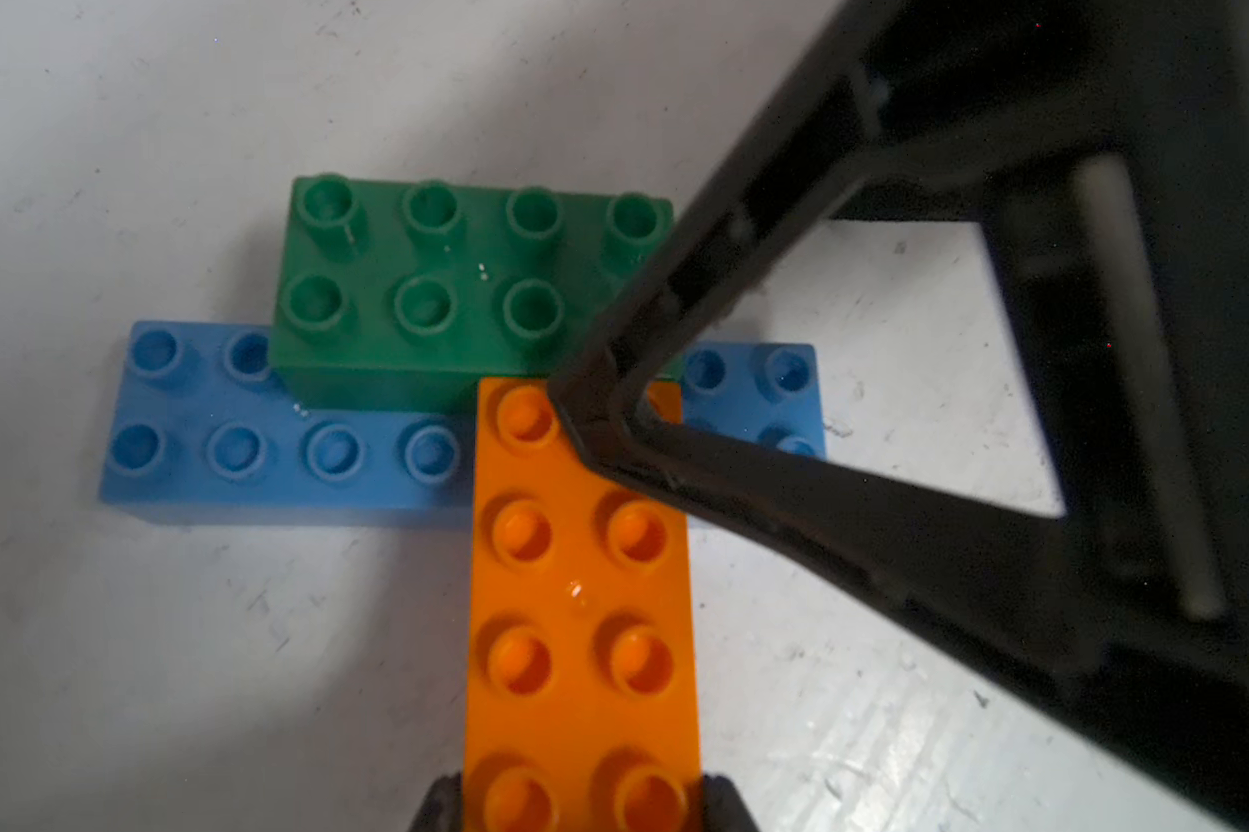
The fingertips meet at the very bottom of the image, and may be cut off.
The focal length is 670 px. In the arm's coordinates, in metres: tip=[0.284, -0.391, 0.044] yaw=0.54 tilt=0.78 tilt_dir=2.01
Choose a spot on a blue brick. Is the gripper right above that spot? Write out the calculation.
Blue brick: at (265, 451)
Going straight down, the gripper lands at: (579, 806)
Error right in the picture ≈ -0.051 m
Error up in the picture ≈ 0.048 m
Picture right, in the arm's axes = (cos(yaw), sin(yaw)) = (cos(0.54), sin(0.54)) = (0.858, 0.514)
Picture up, in the arm's axes = (-sin(yaw), cos(yaw)) = (-0.514, 0.858)
Move = error right * picture right + error up * picture up = -0.051 * (0.858, 0.514) + 0.048 * (-0.514, 0.858) = (-0.068, 0.015) m
New position = tip + move = (0.284, -0.391) + (-0.068, 0.015) = (0.216, -0.376) m
Distance to move = sqrt((-0.068)^2 + 0.015^2) = 0.070 m
Lined up (within 0.02 m)? 0.070 >= 0.02, so no
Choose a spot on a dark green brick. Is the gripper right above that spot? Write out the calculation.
Dark green brick: at (455, 286)
Going straight down, the gripper lands at: (579, 806)
Error right in the picture ≈ -0.020 m
Error up in the picture ≈ 0.069 m
Picture right, in the arm's axes = (cos(yaw), sin(yaw)) = (cos(0.54), sin(0.54)) = (0.858, 0.514)
Picture up, in the arm's axes = (-sin(yaw), cos(yaw)) = (-0.514, 0.858)
Move = error right * picture right + error up * picture up = -0.020 * (0.858, 0.514) + 0.069 * (-0.514, 0.858) = (-0.053, 0.049) m
New position = tip + move = (0.284, -0.391) + (-0.053, 0.049) = (0.231, -0.342) m
Distance to move = sqrt((-0.053)^2 + 0.049^2) = 0.072 m
Lined up (within 0.02 m)? 0.072 >= 0.02, so no
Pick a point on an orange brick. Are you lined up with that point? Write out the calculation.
Orange brick: at (580, 631)
Going straight down, the gripper lands at: (579, 806)
Error right in the picture ≈ -0.001 m
Error up in the picture ≈ 0.022 m
Picture right, in the arm's axes = (cos(yaw), sin(yaw)) = (cos(0.54), sin(0.54)) = (0.858, 0.514)
Picture up, in the arm's axes = (-sin(yaw), cos(yaw)) = (-0.514, 0.858)
Move = error right * picture right + error up * picture up = -0.001 * (0.858, 0.514) + 0.022 * (-0.514, 0.858) = (-0.012, 0.018) m
New position = tip + move = (0.284, -0.391) + (-0.012, 0.018) = (0.272, -0.373) m
Distance to move = sqrt((-0.012)^2 + 0.018^2) = 0.022 m
Lined up (within 0.02 m)? 0.022 >= 0.02, so no
